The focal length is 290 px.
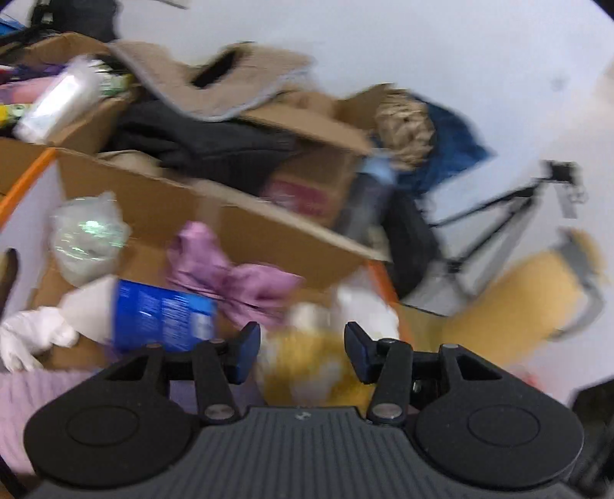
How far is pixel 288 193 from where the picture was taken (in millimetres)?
430

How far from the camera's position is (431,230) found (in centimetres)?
66.4

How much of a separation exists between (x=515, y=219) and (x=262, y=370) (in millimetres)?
948

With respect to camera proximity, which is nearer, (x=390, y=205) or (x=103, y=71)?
(x=103, y=71)

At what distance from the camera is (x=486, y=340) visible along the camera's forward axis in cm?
34.8

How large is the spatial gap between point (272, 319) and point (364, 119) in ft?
1.363

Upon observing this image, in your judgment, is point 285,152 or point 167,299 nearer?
point 167,299

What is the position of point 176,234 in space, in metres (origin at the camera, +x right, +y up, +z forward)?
(-0.107, 0.020, 0.222)

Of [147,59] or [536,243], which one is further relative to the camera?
[536,243]

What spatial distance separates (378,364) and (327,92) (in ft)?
2.485

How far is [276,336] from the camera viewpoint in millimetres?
195

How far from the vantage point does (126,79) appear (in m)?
0.270

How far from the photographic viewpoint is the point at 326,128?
370 millimetres

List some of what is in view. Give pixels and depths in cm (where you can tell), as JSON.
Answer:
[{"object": "purple cloth", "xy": [230, 276], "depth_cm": 21.2}, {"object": "blue carton", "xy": [161, 318], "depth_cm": 16.7}, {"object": "white cloth", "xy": [30, 338]}, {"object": "tripod", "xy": [525, 192], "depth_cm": 70.1}]

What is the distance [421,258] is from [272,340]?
28.5cm

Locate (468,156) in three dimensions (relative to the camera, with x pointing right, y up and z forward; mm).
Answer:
(457, 285, 669)

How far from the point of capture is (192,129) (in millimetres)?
260

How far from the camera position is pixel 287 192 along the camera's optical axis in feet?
1.409
